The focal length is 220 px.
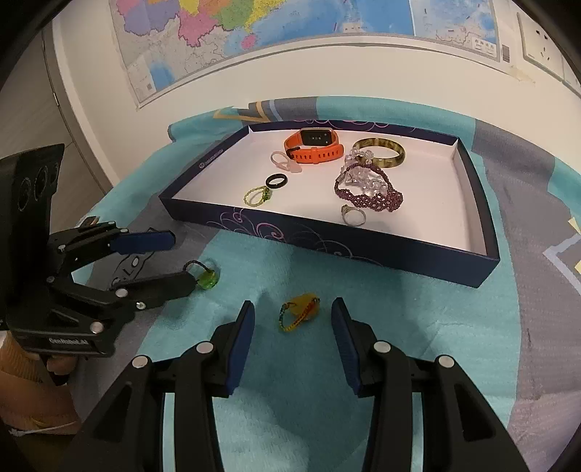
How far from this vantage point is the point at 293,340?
0.394 ft

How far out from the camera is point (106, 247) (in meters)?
0.136

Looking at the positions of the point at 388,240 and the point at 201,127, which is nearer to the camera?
the point at 388,240

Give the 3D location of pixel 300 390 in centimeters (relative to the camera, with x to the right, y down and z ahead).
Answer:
(0.4, 7.3, 10.1)

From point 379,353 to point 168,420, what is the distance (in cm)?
13.2

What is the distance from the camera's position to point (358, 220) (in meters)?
0.168

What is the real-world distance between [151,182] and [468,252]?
42.5 centimetres

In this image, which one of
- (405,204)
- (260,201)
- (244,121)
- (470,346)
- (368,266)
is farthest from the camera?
(244,121)

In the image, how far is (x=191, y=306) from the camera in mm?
148

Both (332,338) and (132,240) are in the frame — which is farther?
(132,240)

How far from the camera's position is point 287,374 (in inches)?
4.25

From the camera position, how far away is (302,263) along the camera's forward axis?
6.05 inches

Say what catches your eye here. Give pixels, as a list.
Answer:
- yellow ring (300,312)

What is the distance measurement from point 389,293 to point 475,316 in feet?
0.203

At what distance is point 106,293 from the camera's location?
8.9 cm

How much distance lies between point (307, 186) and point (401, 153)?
117mm

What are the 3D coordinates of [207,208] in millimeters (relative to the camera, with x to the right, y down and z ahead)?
(-71, -36, 175)

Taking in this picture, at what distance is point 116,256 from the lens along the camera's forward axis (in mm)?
207
